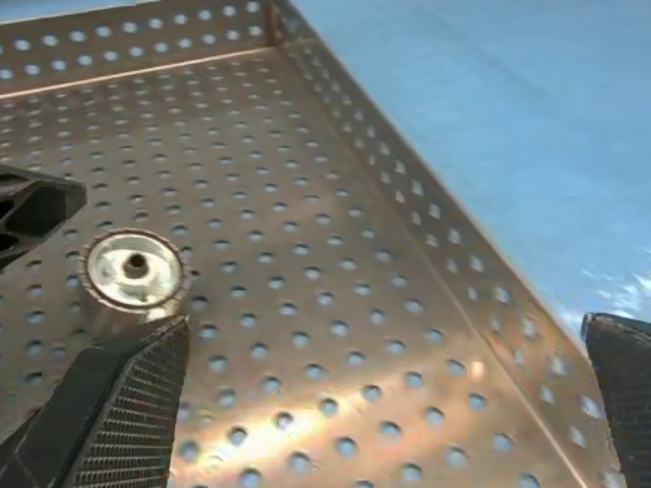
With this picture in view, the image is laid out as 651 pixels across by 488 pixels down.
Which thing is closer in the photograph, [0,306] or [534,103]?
[0,306]

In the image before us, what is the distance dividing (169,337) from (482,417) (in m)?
0.171

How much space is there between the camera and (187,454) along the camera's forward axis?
217 mm

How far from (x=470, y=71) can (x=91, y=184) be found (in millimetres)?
283

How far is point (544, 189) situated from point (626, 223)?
4.9cm

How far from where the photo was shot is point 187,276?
26.2 centimetres

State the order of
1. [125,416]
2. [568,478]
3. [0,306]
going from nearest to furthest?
[125,416], [568,478], [0,306]

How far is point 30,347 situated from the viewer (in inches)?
9.73

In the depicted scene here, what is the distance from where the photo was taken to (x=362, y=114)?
13.01 inches

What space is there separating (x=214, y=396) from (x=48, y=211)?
0.358 ft

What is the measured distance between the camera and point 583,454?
0.214 metres

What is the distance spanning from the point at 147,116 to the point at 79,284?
134 millimetres

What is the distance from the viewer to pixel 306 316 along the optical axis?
262 millimetres

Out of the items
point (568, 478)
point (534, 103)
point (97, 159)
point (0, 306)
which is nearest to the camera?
point (568, 478)

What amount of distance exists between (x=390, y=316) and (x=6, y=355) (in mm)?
166

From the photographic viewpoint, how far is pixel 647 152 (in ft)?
1.254

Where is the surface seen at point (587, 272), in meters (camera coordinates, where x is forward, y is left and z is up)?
(0.300, -0.134, -0.015)

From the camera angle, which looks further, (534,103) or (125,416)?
(534,103)

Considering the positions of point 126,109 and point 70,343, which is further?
point 126,109

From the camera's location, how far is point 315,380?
23.9cm

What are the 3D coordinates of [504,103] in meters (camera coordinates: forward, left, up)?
(0.416, -0.126, 0.099)

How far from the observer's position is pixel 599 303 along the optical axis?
28.3 centimetres

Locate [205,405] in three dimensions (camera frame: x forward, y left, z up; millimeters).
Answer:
(231, 48, -65)
